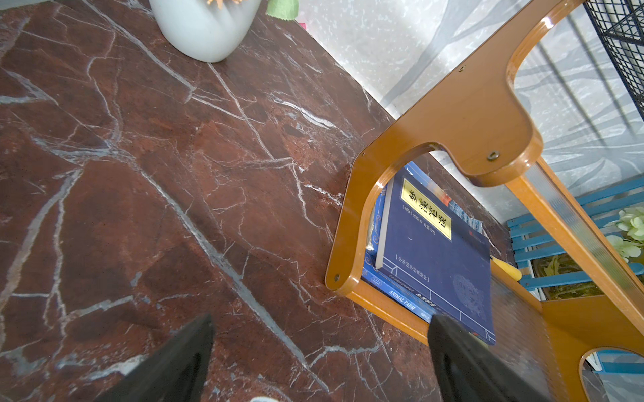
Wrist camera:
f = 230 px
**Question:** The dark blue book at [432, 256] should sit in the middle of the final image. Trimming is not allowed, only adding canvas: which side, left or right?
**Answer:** right

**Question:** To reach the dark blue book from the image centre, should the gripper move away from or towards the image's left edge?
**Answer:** away from

